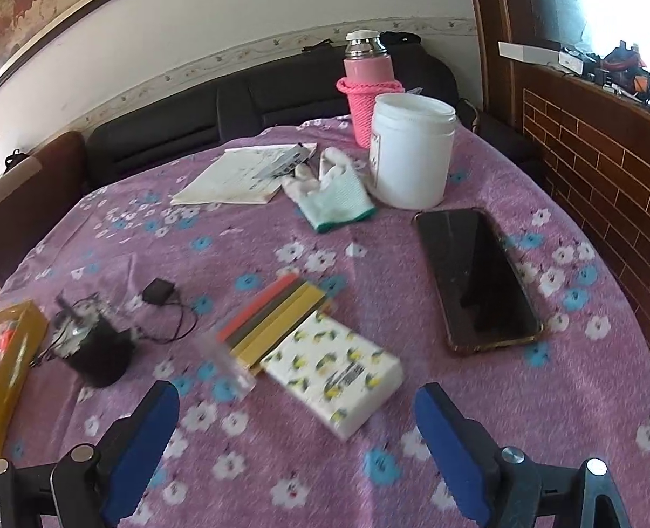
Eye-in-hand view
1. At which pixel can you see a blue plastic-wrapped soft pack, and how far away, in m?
not in the image
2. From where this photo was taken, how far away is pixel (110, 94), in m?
1.398
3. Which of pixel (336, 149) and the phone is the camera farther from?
pixel (336, 149)
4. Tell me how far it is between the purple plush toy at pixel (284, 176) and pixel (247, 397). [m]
no purple plush toy in view
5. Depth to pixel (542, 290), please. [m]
0.222
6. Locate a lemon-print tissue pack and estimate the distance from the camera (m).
(334, 375), 0.180 m
